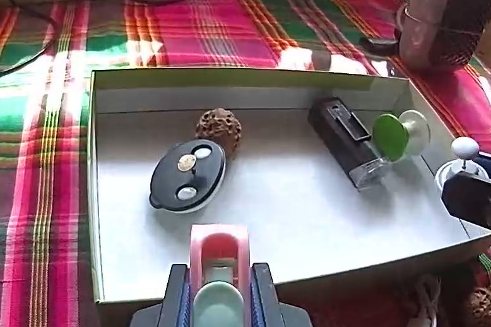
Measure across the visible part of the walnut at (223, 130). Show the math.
Physical size ≈ 2.7 cm
Endpoints: (201, 116), (240, 141)
Apparent size = √((240 − 201)² + (141 − 116)²) = 46 px
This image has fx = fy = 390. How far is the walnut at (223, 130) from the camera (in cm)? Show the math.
Depth = focal length × physical size / apparent size = 390 × 2.7 / 46 = 22.9 cm
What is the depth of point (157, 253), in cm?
18.8
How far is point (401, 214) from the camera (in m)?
0.232
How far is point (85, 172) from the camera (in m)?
0.215
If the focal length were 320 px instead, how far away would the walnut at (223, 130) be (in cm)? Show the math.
Depth = focal length × physical size / apparent size = 320 × 2.7 / 46 = 18.8 cm
